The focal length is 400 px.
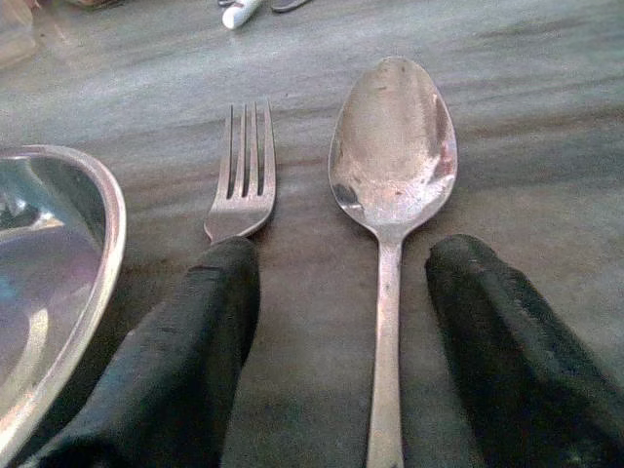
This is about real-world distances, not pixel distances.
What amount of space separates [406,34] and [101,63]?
0.635ft

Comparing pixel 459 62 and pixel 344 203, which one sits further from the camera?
pixel 459 62

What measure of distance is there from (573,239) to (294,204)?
79 millimetres

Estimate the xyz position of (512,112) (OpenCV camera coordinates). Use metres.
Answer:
(0.072, -0.042, 0.139)

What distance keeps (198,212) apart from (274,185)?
27 mm

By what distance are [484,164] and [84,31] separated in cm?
33.0

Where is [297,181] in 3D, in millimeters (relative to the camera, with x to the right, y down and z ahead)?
(-5, -16, 135)

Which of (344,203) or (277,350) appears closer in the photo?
(277,350)

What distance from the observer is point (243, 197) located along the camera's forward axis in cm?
12.9

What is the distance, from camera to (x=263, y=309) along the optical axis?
10.4cm

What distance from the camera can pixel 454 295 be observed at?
0.300ft

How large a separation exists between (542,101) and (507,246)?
7.0 cm

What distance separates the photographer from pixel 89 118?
204mm

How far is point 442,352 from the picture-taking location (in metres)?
0.09

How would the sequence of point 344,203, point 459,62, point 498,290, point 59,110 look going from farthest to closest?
point 59,110, point 459,62, point 344,203, point 498,290

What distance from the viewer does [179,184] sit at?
0.480ft

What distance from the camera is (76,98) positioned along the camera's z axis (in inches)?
8.86

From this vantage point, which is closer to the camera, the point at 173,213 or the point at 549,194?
the point at 549,194

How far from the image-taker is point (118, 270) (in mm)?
92

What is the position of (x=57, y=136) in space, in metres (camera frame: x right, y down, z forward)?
(-0.127, -0.046, 0.197)

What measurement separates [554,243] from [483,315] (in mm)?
40

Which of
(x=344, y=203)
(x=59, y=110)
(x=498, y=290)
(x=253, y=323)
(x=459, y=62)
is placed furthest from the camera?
(x=59, y=110)

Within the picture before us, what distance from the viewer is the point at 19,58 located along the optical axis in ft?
0.96
